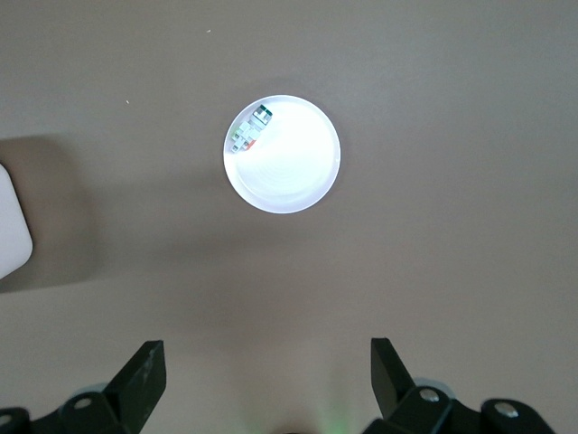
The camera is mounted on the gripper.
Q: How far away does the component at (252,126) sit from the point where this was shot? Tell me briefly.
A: Maybe 52.6 cm.
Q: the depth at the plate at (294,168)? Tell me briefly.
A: About 56.9 cm.
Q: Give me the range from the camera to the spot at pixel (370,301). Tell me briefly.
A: I'd estimate 63.3 cm.
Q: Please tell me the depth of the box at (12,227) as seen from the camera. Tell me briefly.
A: It's 54.7 cm away.
